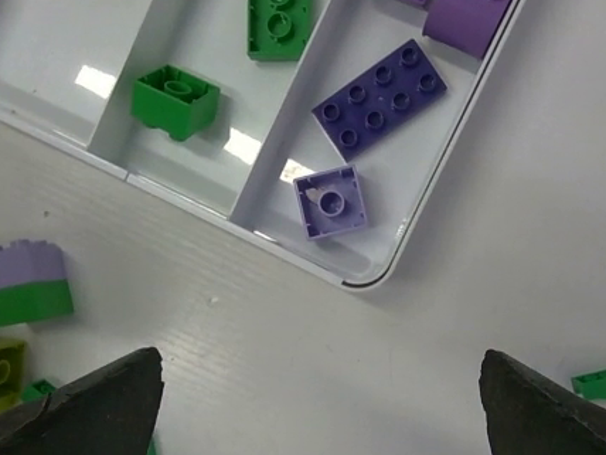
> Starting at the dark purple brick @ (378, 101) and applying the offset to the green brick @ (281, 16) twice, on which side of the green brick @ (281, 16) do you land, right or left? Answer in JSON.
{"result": "left"}
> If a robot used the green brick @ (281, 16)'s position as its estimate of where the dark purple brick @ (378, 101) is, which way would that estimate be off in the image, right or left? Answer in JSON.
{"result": "left"}
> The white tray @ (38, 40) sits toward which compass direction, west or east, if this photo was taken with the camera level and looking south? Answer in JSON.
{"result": "east"}
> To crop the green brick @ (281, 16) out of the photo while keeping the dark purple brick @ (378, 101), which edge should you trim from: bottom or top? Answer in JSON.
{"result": "top"}
